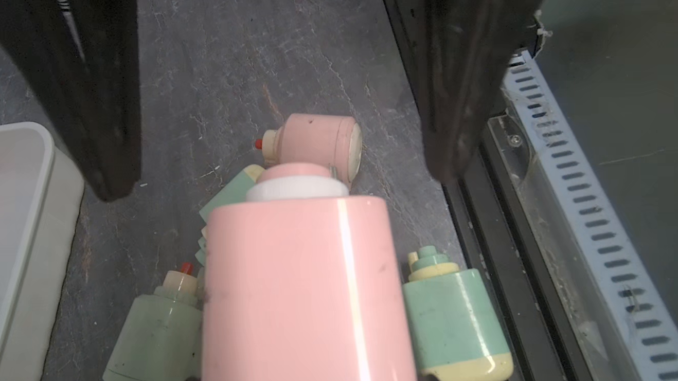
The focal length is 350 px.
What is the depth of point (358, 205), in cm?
9.4
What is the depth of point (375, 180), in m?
0.352
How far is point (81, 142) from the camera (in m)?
0.081
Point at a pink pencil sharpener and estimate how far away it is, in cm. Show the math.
Pixel: (304, 310)
Edges: (202, 328), (408, 328)
Span in pixels = 408 - 202 = 206 px
Real span ≈ 5.2 cm
Distance from the camera = focal length × real span / span in pixels = 350 × 5.2 / 206 = 8.8 cm
